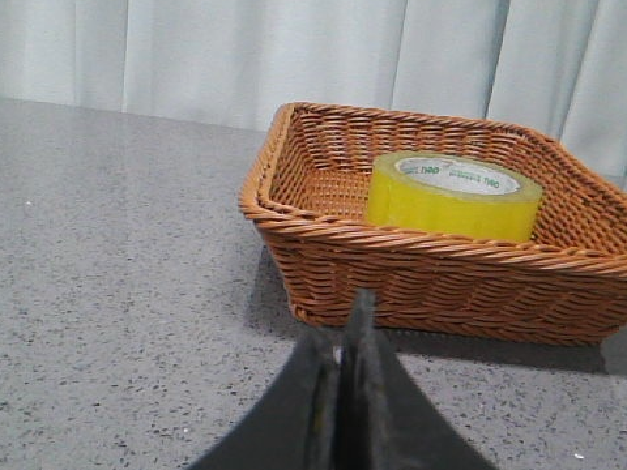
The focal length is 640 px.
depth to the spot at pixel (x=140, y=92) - 77 cm
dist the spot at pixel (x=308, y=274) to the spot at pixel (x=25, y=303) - 15 cm
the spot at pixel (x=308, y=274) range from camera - 32 cm
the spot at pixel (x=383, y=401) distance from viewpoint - 9 cm
